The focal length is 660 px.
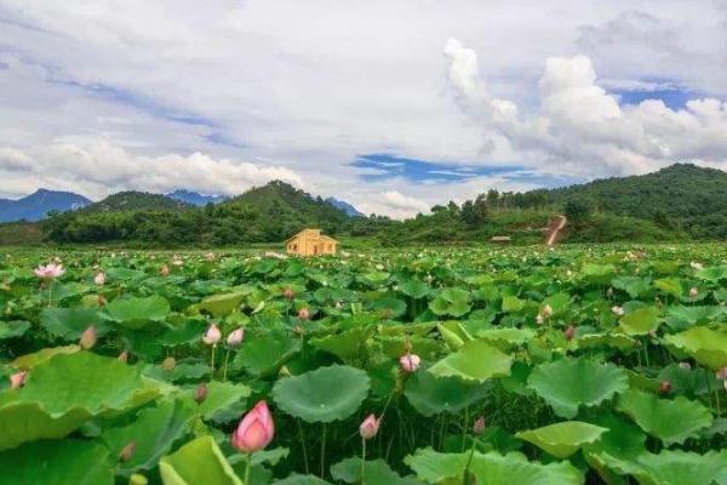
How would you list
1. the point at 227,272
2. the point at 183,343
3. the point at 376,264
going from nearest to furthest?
the point at 183,343, the point at 227,272, the point at 376,264

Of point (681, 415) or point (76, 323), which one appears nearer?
point (681, 415)

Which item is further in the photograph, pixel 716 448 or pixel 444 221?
pixel 444 221

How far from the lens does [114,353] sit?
343cm

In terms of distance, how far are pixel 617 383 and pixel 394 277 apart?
4.96 metres

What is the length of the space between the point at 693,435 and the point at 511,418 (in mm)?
820

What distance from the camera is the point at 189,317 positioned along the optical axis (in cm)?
376

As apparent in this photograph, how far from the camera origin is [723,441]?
95.9 inches

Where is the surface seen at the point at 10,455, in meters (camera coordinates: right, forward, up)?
(-0.69, 1.29, -0.42)

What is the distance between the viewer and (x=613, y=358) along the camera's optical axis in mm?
3896

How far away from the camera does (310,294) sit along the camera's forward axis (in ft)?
19.7

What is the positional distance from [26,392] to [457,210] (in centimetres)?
7924

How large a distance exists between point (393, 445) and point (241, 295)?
133cm

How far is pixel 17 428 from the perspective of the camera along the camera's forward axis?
1.27 m

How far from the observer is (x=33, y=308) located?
14.5 feet

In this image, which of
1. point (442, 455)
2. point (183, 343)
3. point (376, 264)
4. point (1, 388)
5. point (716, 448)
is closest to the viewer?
point (442, 455)

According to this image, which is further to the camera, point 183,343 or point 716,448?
point 183,343

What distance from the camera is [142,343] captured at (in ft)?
11.4

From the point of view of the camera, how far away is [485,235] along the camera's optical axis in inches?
2689

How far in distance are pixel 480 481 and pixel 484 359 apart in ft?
2.80

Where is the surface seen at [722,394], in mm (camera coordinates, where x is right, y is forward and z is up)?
(1492, 2723, -632)

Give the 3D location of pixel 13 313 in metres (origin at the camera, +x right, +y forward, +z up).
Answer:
(-2.26, 4.24, -0.46)

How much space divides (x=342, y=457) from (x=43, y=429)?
1.27 meters
